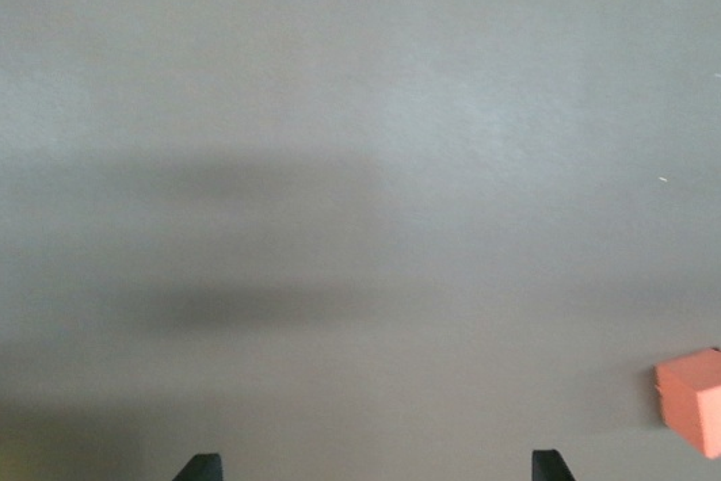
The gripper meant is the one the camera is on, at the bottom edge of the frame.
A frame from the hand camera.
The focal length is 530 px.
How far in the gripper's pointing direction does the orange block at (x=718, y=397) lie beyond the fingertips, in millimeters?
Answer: 223
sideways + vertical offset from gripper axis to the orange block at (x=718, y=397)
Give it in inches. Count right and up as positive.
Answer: (9.6, -2.6)
